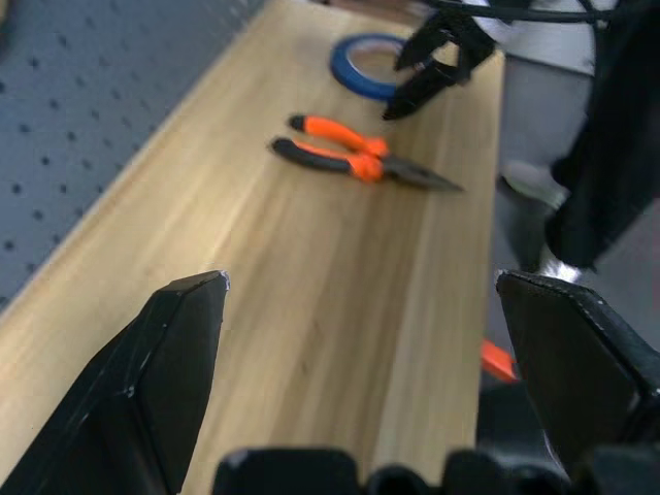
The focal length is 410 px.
Q1. If I'm looking through this camera, how far away is pixel (306, 383)? Answer in a sentence.
A1. From where the picture was taken, pixel (306, 383) is about 24.1 centimetres away.

Q2. distance from camera to pixel (328, 277)? Answer in a sentence.
A2. Looking through the camera, pixel (328, 277) is about 28.3 centimetres away.

Q3. i need the depth for pixel (471, 208)
Answer in a sentence.
A3. The camera is separated from pixel (471, 208) by 33.4 centimetres.

Q4. Estimate, in the real 3D scene, the distance from pixel (471, 208) to pixel (376, 180). Answer in a sentence.
A4. The straight-line distance between pixel (471, 208) and pixel (376, 180) is 8.1 centimetres.

Q5. What's the additional depth of pixel (333, 170) compared with pixel (226, 399)? Answer in a sentence.
A5. The additional distance from the camera to pixel (333, 170), beyond pixel (226, 399), is 10.3 centimetres.

Q6. In this picture, how far from the camera is pixel (376, 180)? Answer in a sentence.
A6. Pixel (376, 180) lies at roughly 34.1 centimetres from the camera.

Q7. I want to know how far pixel (402, 479) is from the camera. Answer in a sentence.
A7. The depth of pixel (402, 479) is 4.9 centimetres.

